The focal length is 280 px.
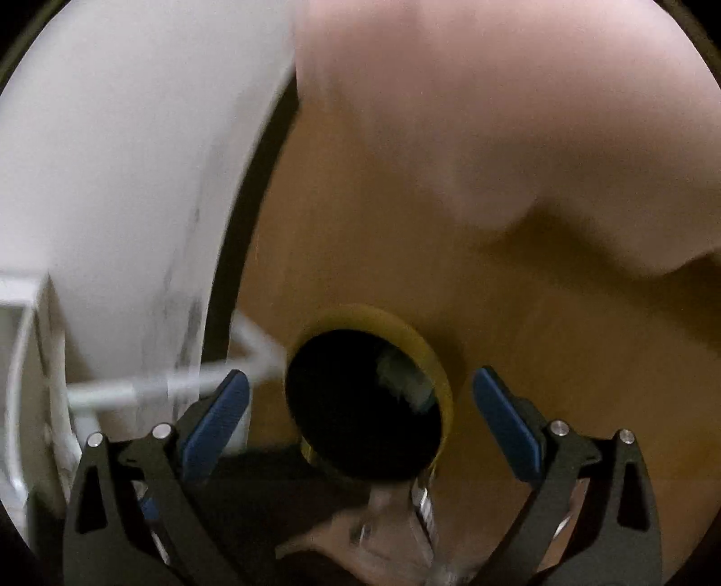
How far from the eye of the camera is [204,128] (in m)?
0.59

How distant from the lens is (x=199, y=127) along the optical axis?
1.900 ft

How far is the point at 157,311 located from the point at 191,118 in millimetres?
570

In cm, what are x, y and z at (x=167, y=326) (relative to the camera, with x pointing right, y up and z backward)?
(-60.2, -8.2, -72.8)

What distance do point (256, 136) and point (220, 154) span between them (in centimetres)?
15.1

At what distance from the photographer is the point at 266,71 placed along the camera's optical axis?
2.145ft

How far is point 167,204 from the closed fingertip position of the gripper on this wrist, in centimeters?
77.2

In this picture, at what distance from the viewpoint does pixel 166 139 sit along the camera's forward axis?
1.678ft

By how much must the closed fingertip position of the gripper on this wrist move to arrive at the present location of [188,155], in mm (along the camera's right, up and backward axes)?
(-476, 439, -467)

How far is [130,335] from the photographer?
2.019ft

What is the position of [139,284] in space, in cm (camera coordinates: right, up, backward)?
(-61.4, 4.3, -60.4)

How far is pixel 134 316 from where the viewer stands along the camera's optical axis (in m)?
0.62

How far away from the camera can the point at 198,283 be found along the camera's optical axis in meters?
0.79

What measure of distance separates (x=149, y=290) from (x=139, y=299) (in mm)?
40

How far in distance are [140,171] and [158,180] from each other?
64mm

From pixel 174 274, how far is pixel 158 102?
1.663 ft

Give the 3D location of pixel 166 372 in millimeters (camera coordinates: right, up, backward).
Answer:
(-651, -243, -762)

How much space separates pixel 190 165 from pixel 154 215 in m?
0.17

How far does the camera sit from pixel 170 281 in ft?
2.29

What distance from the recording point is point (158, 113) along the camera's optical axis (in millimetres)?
449
